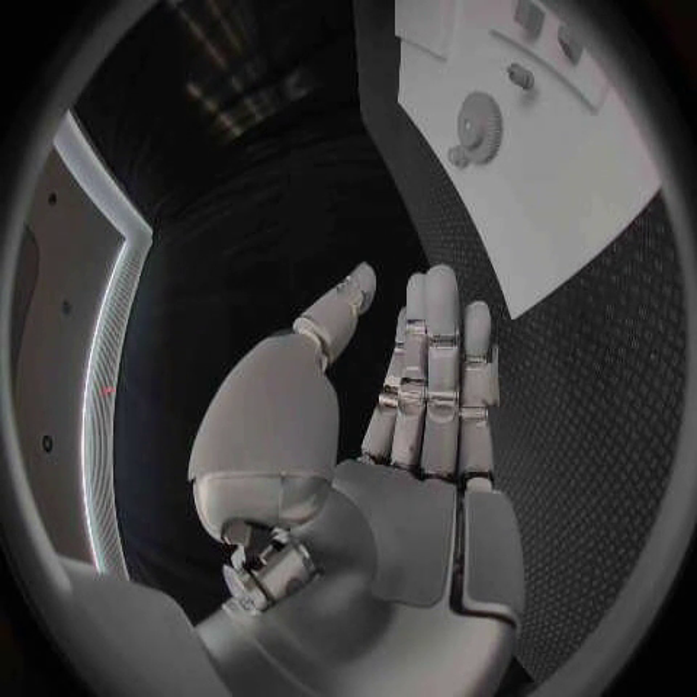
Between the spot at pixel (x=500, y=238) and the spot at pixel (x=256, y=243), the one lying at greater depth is the spot at pixel (x=256, y=243).
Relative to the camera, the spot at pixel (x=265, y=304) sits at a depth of 712 mm.
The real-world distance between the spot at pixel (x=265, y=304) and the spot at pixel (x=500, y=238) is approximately 740 mm.
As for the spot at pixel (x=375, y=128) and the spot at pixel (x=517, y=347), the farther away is the spot at pixel (x=375, y=128).
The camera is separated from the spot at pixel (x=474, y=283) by 222 mm.
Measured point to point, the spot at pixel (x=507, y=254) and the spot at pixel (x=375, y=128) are 463 mm apart.
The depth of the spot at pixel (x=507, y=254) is 152 mm.
